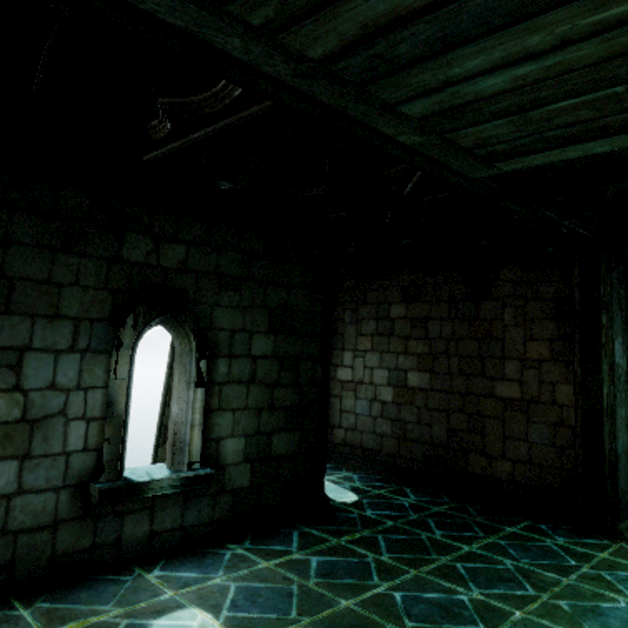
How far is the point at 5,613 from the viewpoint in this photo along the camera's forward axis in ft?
16.6

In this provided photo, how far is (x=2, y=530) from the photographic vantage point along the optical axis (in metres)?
5.40

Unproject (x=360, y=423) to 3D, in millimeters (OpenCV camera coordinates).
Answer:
(1020, 2387, 12081)

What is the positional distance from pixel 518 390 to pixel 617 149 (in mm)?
5683

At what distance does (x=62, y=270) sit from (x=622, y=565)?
771 centimetres

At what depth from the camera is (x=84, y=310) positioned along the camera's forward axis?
5.91 metres

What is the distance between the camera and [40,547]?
564 centimetres

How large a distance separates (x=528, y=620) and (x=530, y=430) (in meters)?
4.36

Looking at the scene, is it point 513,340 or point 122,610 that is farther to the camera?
point 513,340

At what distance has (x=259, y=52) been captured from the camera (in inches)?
134

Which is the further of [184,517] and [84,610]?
[184,517]

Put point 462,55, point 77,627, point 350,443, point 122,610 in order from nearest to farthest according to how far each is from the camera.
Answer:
point 462,55 → point 77,627 → point 122,610 → point 350,443

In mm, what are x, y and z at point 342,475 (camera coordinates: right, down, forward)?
(562, 3233, 11151)

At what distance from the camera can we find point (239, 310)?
743cm

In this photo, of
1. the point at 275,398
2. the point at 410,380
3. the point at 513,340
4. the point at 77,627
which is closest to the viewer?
the point at 77,627

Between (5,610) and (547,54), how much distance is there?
251 inches

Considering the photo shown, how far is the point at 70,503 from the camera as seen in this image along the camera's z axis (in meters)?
5.85

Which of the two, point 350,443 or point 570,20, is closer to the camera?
point 570,20

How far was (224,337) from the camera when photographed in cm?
725

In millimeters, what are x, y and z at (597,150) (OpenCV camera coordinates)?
(2471, -1440, 4586)

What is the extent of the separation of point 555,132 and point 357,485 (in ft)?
25.7

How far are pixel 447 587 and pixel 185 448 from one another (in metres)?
3.40

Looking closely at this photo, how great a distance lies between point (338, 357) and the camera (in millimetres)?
12679
